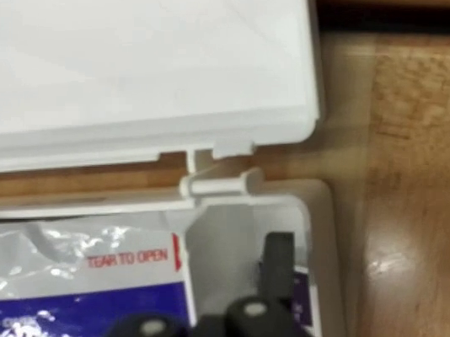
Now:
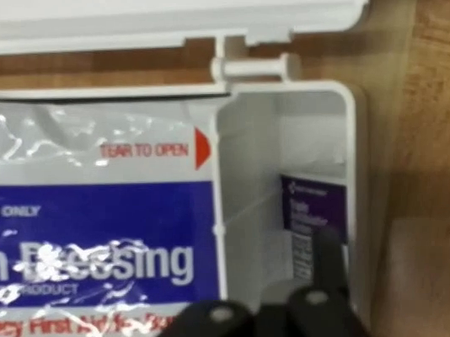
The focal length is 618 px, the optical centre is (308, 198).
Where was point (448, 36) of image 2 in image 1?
[401, 131]
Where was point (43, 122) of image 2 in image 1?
[35, 239]
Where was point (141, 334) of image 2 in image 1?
out of view
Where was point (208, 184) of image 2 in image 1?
[187, 288]
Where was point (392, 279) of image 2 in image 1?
out of view
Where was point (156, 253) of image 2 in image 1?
out of view
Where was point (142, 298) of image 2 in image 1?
out of view
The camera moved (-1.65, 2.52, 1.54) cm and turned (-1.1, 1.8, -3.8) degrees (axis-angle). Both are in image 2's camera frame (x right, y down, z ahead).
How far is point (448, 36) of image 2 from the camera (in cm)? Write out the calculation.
Same point in image 1: (401, 131)
Lens distortion: small
With the camera's turn undone = (401, 131) rotated by (1.1, -1.8, 3.8) degrees = (386, 125)
Disparity in y = 125 − 36 = 89 px
Pixels from centre = 125 − 198 = -73 px
Depth = (focal length × move down − pixels from centre × move ahead) / disparity = (618 × 2.52 − (-73) × 1.54) / 89 = (1557.36 − (-112.42)) / 89 = 1669.78 / 89 = 18.8 cm
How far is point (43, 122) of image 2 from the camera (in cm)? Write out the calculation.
Same point in image 1: (35, 239)
Lens distortion: small
With the camera's turn undone = (35, 239) rotated by (1.1, -1.8, 3.8) degrees = (10, 209)
Disparity in y = 209 − 122 = 87 px
Pixels from centre = 209 − 198 = 11 px
Depth = (focal length × move down − pixels from centre × move ahead) / disparity = (618 × 2.52 − 11 × 1.54) / 87 = (1557.36 − 16.94) / 87 = 1540.42 / 87 = 17.7 cm
